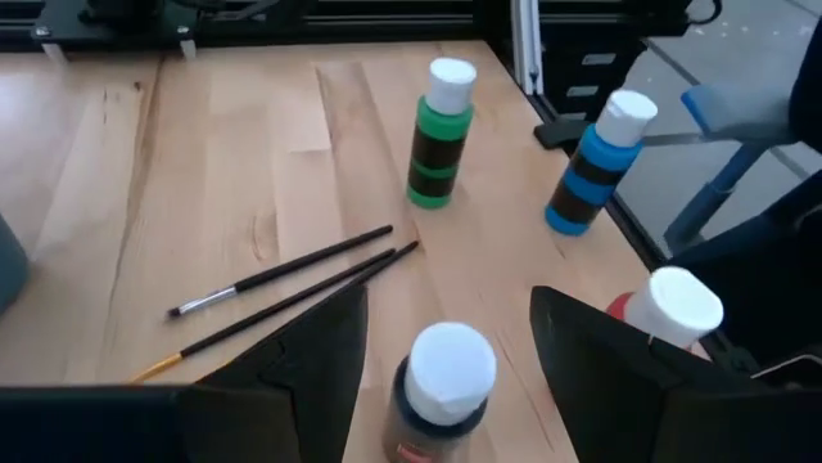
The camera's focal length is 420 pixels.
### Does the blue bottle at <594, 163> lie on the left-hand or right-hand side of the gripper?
right

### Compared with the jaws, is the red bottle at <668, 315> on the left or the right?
right

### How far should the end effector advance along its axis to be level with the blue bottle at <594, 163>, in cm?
15.6

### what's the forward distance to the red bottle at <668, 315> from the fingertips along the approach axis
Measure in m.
0.035

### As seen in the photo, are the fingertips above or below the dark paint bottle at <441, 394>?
above

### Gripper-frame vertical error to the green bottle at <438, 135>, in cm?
up by 2.6

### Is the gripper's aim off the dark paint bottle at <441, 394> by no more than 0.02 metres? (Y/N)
N

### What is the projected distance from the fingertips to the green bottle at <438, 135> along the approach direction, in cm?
16.1

